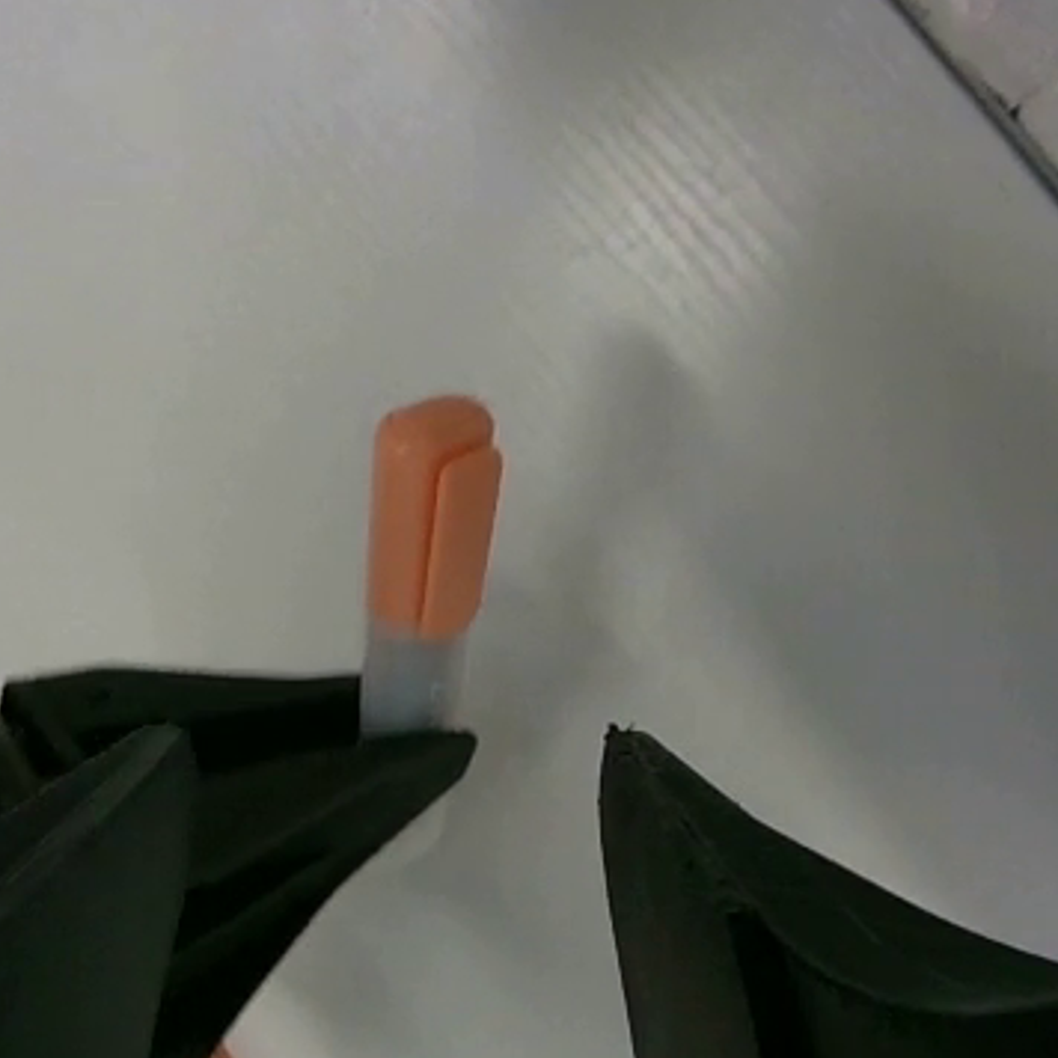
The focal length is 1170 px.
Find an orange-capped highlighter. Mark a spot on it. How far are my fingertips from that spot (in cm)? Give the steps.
Where the fingertips would meet: pixel (386, 755), depth: about 14.9 cm
Orange-capped highlighter: pixel (438, 462), depth: about 19.8 cm
Forward = object depth - fingertip depth = 19.8 - 14.9 = 4.9 cm
Right of the fingertips: about 0.7 cm
Down from the fingertips: about -4.4 cm
Straight-line distance = sqrt(forward^2 + right^2 + down^2) = sqrt(4.9^2 + 0.7^2 + (-4.4)^2) = 6.6 cm
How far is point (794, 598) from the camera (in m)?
0.284
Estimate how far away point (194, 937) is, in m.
0.210
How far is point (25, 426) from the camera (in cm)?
35.3
